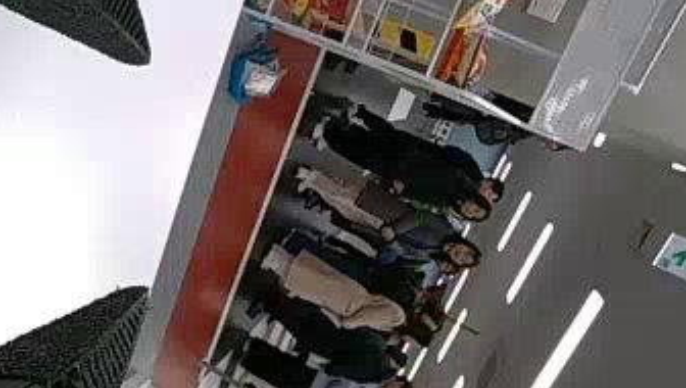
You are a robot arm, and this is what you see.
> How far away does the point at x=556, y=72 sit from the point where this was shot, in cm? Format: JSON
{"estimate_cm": 143.7}
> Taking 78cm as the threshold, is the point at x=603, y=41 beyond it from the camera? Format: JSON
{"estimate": true}
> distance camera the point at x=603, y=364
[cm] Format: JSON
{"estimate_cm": 335.6}
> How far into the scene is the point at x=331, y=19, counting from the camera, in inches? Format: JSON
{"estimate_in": 56.8}
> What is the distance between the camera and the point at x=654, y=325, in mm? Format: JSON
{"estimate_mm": 2994}
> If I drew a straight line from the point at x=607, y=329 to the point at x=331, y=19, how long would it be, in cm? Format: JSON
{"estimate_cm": 335.3}
